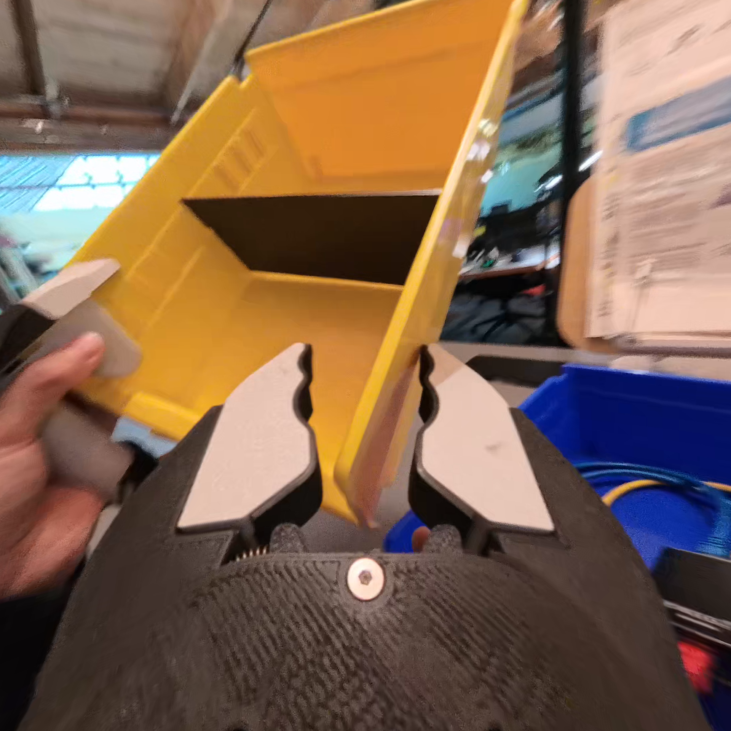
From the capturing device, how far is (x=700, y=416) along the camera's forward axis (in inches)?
10.42

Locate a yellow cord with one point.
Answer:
[629, 487]

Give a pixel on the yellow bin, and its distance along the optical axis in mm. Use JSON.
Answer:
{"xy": [356, 118], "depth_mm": 253}

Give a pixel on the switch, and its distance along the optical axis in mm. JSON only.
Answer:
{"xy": [696, 581], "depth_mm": 171}

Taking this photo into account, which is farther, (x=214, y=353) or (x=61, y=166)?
(x=61, y=166)

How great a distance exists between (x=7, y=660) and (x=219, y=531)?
0.207 meters

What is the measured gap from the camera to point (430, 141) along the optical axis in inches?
9.60

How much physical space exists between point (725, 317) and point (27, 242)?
6.958m

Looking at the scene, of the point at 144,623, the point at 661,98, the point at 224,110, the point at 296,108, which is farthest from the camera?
the point at 661,98

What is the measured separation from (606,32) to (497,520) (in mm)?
653

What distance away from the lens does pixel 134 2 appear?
273.7 centimetres

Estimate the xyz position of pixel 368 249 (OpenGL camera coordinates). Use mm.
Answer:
(2, 74, -196)

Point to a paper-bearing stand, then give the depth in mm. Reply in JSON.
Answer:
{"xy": [656, 198], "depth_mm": 349}

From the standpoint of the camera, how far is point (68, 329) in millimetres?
168

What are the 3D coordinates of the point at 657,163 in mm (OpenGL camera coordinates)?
(334, 232, -351)

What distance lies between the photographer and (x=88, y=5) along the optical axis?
264.3 centimetres

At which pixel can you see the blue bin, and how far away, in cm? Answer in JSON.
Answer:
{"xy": [617, 419], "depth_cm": 31.4}

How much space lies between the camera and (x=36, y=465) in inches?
6.00

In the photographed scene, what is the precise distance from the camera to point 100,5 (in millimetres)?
2684

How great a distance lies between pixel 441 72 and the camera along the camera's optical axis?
20.8 centimetres

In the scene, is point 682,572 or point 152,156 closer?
point 682,572

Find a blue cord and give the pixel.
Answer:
(648, 473)

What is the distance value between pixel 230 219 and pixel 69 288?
104 millimetres
